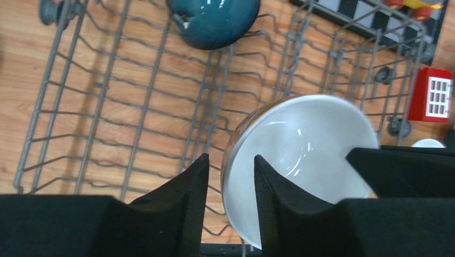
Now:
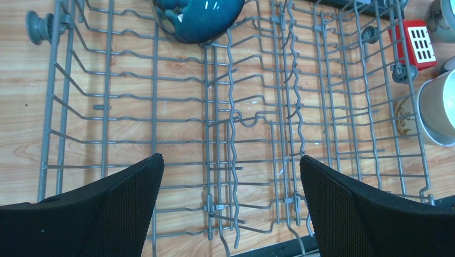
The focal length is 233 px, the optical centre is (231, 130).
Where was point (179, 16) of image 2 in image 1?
[185, 24]
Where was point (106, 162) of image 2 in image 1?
[93, 136]
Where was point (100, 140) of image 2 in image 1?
[92, 114]
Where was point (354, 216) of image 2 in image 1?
on the gripper
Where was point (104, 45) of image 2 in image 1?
[116, 27]
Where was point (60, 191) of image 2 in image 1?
[43, 157]
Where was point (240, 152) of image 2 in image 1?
[217, 156]
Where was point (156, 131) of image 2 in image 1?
[144, 119]
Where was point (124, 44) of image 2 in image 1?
[135, 30]
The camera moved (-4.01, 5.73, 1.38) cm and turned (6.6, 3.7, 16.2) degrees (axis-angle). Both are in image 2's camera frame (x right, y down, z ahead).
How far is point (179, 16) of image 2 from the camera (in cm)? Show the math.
Same point in image 1: (185, 24)
Lens distortion: small
Without the rotation = (185, 24) rotated by (-6.6, -3.7, -16.2) degrees = (148, 71)
Parallax in y = 71 - 16 = 55 px
Pixels from centre = 71 - 130 = -59 px
Depth = (focal length × move down - pixels from centre × move ahead) / parallax = (233 × 5.73 - (-59) × 1.38) / 55 = (1335.09 - (-81.42)) / 55 = 1416.51 / 55 = 25.8 cm
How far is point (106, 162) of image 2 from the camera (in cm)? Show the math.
Same point in image 1: (93, 136)
Lens distortion: small
Without the rotation = (93, 136) rotated by (-6.6, -3.7, -16.2) degrees = (81, 207)
Parallax in y = 207 - 162 = 45 px
Pixels from centre = 207 - 130 = 77 px
Depth = (focal length × move down - pixels from centre × move ahead) / parallax = (233 × 5.73 - 77 × 1.38) / 45 = (1335.09 - 106.26) / 45 = 1228.83 / 45 = 27.3 cm
